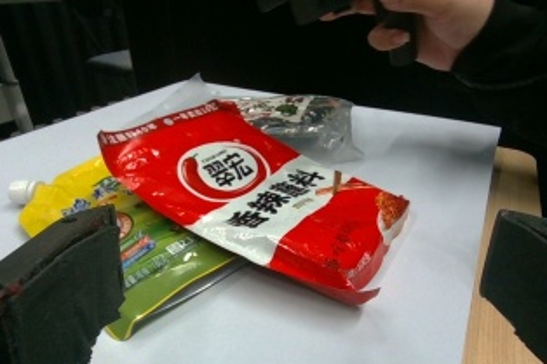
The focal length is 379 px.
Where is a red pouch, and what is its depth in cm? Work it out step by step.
Position in the image: (264, 210)
Edge pixels: (134, 123), (382, 262)
Size in the image = sqrt((382 - 134)^2 + (262 - 123)^2) = 284 px
Physical size: about 21.7 cm
Depth = focal length * physical size / size in the image = 379 * 21.7 / 284 = 29.0 cm
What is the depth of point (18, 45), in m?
1.894
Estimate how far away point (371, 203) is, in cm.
27.5
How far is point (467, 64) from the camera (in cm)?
30.5
